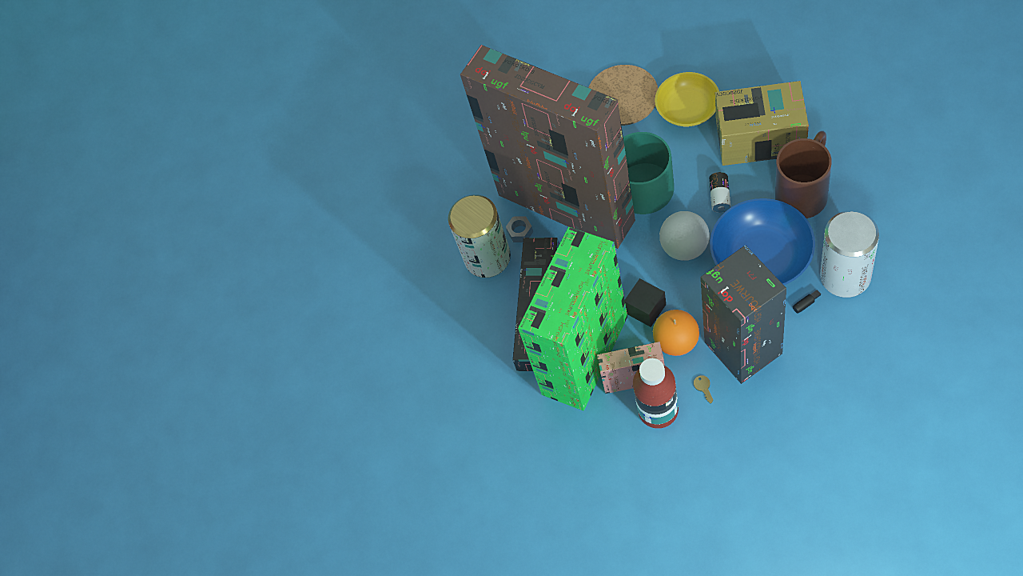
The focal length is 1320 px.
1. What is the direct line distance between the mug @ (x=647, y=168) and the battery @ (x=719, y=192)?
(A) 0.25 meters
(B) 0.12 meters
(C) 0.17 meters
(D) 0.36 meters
(B) 0.12 meters
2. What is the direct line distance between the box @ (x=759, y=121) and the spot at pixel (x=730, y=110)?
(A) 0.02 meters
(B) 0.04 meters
(B) 0.04 meters
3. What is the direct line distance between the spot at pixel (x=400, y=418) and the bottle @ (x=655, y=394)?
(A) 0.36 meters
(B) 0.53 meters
(A) 0.36 meters
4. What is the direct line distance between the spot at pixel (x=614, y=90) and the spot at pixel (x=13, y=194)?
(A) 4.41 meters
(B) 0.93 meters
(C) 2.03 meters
(B) 0.93 meters
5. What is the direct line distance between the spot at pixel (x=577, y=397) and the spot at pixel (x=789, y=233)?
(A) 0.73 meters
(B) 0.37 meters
(B) 0.37 meters
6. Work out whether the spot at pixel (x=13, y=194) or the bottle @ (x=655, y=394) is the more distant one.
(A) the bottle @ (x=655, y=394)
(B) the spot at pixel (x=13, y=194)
(B) the spot at pixel (x=13, y=194)
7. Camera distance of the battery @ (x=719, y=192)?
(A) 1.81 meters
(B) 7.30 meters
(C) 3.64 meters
(A) 1.81 meters
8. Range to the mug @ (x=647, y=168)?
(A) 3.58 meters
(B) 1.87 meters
(B) 1.87 meters
